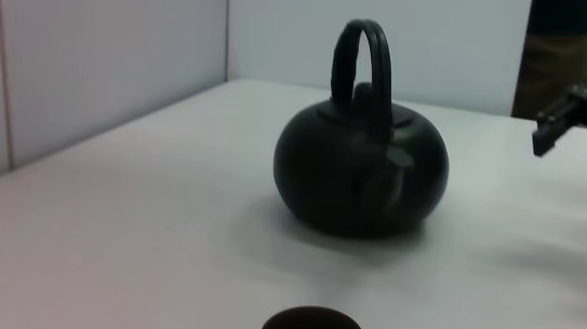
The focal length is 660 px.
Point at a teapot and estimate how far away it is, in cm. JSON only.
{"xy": [361, 162], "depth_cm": 44.3}
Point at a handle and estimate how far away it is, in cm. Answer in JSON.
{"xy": [381, 121], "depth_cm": 44.5}
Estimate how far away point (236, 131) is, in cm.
71.8
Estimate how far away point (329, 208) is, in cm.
45.9
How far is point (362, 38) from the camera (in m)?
0.88
